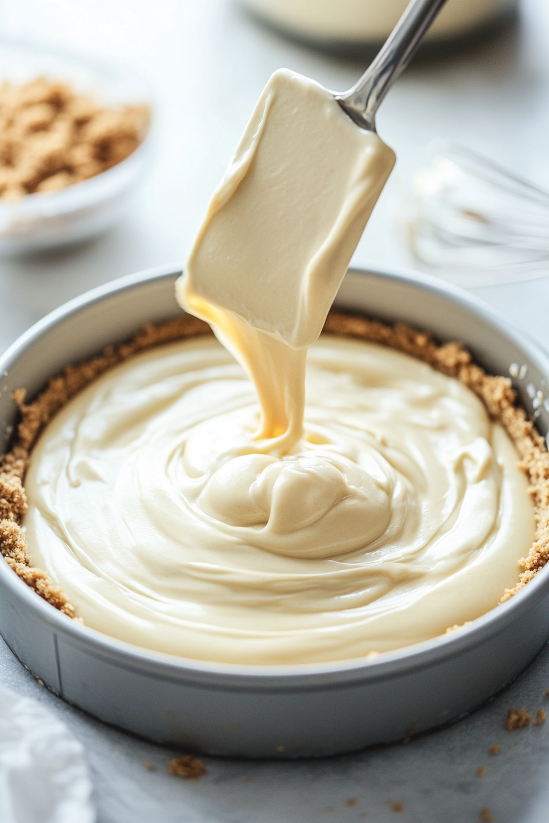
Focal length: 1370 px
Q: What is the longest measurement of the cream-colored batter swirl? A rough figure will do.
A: 195 mm
